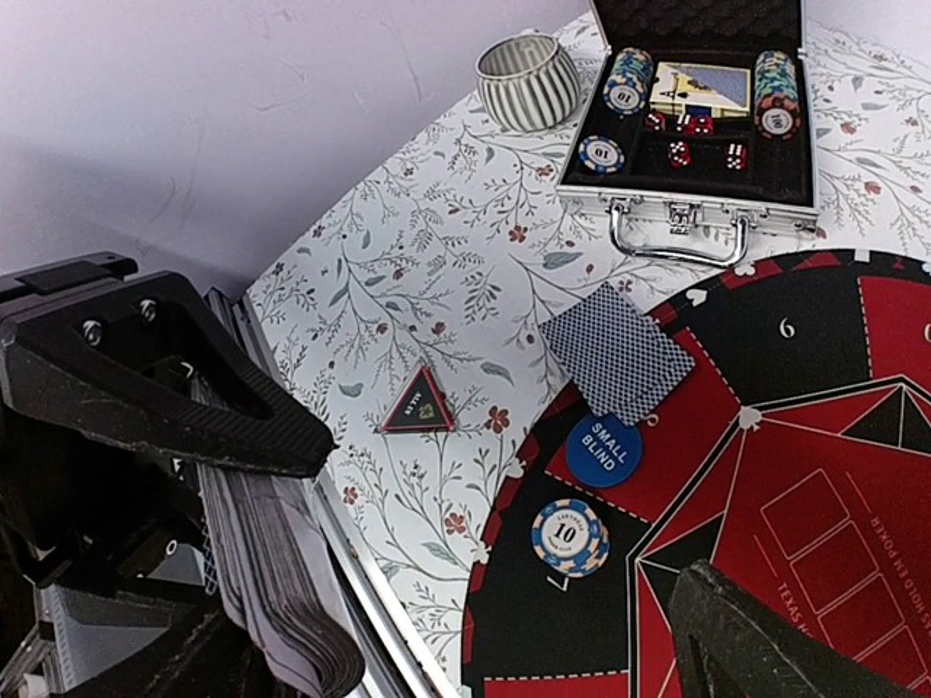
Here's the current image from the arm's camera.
Operator: Is the silver-edged case at pixel <684, 220> closer to the image's right edge than to its left edge?
Robot: Yes.
Operator: Looking from the bottom of the picture upward, is the striped poker chip at pixel <569, 535> seen earlier than the ribbed cup?
Robot: Yes.
